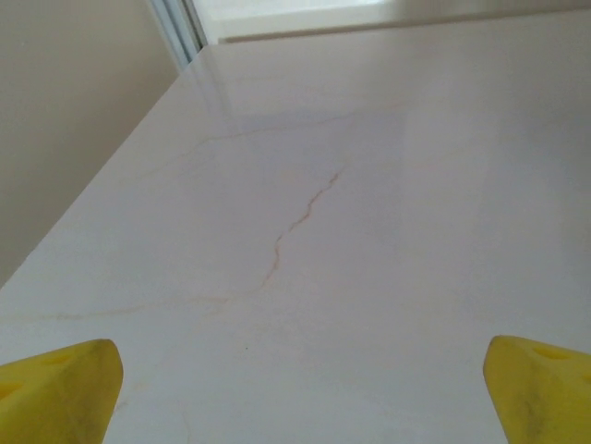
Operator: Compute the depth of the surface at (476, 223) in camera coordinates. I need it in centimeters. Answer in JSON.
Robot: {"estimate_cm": 20.2}
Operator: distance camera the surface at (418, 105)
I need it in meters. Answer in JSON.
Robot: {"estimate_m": 0.286}
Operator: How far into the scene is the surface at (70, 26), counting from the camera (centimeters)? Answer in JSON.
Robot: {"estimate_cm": 34.8}
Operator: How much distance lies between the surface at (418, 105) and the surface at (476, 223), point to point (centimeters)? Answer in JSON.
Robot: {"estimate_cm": 12.5}
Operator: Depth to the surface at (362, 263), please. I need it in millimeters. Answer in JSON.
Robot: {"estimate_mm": 201}
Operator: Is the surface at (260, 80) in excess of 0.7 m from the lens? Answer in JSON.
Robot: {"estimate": false}
